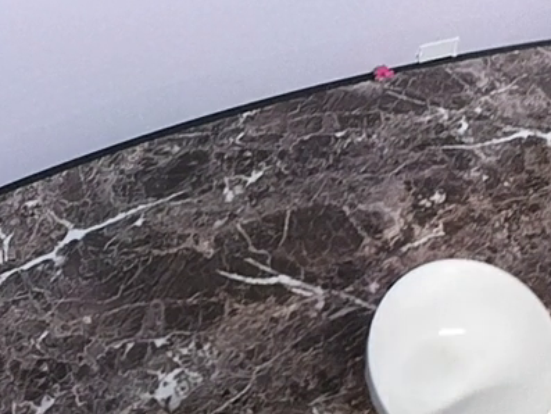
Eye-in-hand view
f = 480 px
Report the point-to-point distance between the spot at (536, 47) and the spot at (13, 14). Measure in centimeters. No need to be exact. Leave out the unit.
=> 62
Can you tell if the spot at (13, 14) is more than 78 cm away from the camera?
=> No.
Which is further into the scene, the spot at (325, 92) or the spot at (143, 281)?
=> spot at (325, 92)
